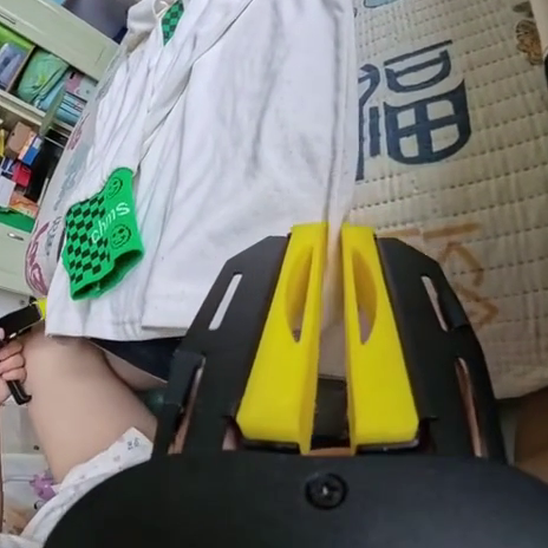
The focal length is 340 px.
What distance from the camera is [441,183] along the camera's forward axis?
21.4 centimetres

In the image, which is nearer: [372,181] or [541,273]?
[541,273]

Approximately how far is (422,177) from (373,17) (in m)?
0.219

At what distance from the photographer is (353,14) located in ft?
1.006

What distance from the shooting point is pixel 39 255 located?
936mm

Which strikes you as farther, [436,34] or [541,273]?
[436,34]

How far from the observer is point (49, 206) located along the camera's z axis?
104.9cm

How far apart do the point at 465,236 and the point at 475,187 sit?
3.7cm

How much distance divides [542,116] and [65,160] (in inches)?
55.98

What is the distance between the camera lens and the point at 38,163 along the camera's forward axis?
10.201 feet

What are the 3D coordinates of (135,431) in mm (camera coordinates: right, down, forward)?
(-275, 305, 597)

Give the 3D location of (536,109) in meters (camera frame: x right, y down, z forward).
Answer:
(0.182, -0.114, 0.169)

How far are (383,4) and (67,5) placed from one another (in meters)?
4.774

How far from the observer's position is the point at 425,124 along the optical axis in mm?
228

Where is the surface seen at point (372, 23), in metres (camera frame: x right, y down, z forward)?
(0.098, -0.270, 0.287)

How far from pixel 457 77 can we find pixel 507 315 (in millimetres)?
193

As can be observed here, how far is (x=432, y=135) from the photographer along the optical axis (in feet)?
0.731

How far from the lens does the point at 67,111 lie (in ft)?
10.229

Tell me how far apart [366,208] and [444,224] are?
6.4cm

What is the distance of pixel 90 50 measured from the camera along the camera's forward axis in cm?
308.6
